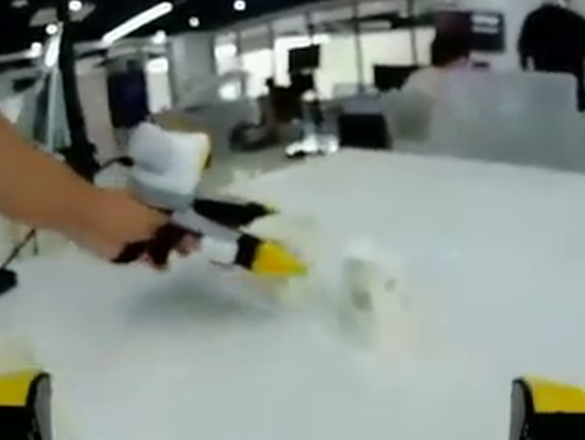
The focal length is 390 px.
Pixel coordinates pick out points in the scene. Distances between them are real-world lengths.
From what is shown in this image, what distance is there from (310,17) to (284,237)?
19.452 feet

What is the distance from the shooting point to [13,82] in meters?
4.836

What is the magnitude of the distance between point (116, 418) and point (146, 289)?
0.726ft

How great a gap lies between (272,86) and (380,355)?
230.96 inches

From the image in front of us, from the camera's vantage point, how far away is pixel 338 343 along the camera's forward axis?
0.346 metres

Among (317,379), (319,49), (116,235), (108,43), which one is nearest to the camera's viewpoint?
(317,379)

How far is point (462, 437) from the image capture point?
0.223m

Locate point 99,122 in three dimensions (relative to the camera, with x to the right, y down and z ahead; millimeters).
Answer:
(-3016, -1524, 5532)

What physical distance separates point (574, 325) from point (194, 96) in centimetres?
597.0

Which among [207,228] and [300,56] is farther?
[300,56]

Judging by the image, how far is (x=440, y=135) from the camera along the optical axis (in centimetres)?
109.1

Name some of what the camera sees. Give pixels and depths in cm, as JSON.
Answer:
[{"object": "blurred cup", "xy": [371, 293], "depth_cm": 32.5}]

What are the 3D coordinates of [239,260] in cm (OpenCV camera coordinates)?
(-4.7, 3.6, 35.1)

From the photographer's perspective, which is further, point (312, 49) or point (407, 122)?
point (312, 49)

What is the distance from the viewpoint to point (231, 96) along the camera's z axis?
5.739 meters

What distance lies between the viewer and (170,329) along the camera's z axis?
0.382m

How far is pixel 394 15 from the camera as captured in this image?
17.146ft

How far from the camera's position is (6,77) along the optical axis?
186.13 inches
